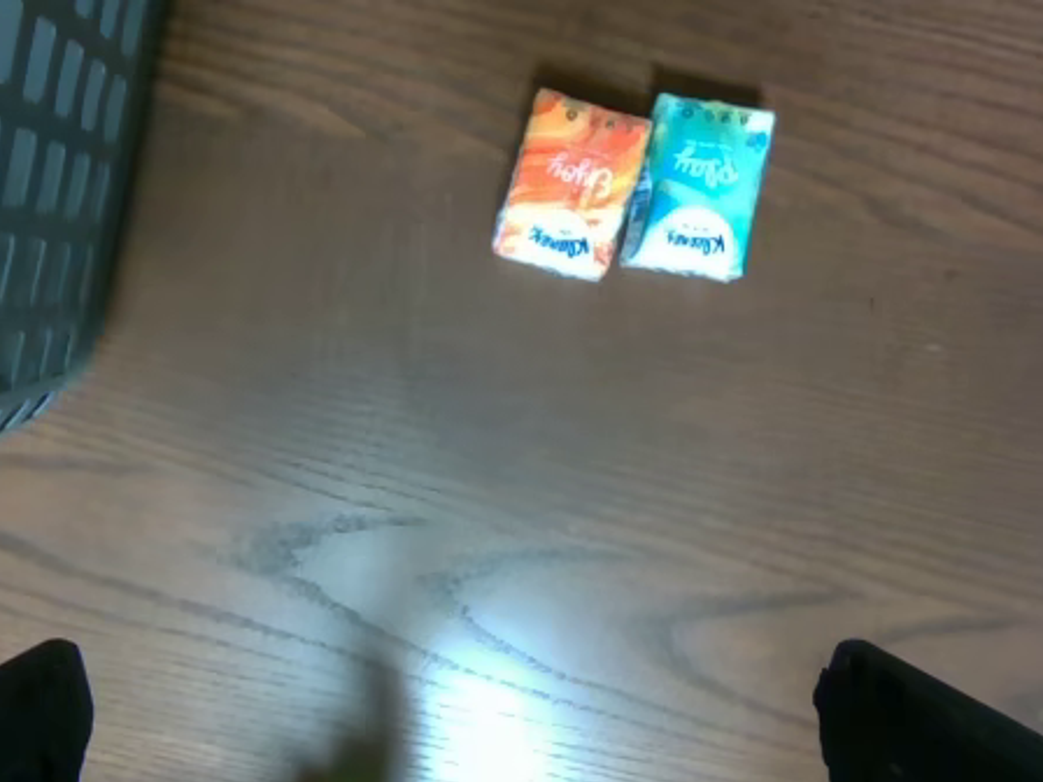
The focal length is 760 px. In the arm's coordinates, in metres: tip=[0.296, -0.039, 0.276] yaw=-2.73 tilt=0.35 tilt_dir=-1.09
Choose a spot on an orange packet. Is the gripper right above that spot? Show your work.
Orange packet: pixel (576, 171)
Spot straight below the gripper: (460, 427)
Error right in the image ≈ 0.050 m
Error up in the image ≈ 0.118 m
Image right, in the arm's axes = (cos(yaw), sin(yaw)) = (cos(-2.73), sin(-2.73)) = (-0.916, -0.400)
Image up, in the arm's axes = (-sin(yaw), cos(yaw)) = (0.400, -0.916)
Move = error right · image right + error up · image up = 0.050 · (-0.916, -0.400) + 0.118 · (0.400, -0.916) = (0.001, -0.128) m
Goal = tip + move = (0.296, -0.039) + (0.001, -0.128) = (0.297, -0.167) m
Length of the move = √(0.001² + (-0.128)²) = 0.128 m
Lined up (within 0.02 m)? 0.128 ≥ 0.02, so no
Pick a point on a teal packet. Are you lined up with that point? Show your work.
Teal packet: pixel (697, 194)
Spot straight below the gripper: (460, 427)
Error right in the image ≈ 0.101 m
Error up in the image ≈ 0.107 m
Image right, in the arm's axes = (cos(yaw), sin(yaw)) = (cos(-2.73), sin(-2.73)) = (-0.916, -0.400)
Image up, in the arm's axes = (-sin(yaw), cos(yaw)) = (0.400, -0.916)
Move = error right · image right + error up · image up = 0.101 · (-0.916, -0.400) + 0.107 · (0.400, -0.916) = (-0.050, -0.138) m
Goal = tip + move = (0.296, -0.039) + (-0.050, -0.138) = (0.246, -0.177) m
Length of the move = √((-0.050)² + (-0.138)²) = 0.147 m
Lined up (within 0.02 m)? 0.147 ≥ 0.02, so no
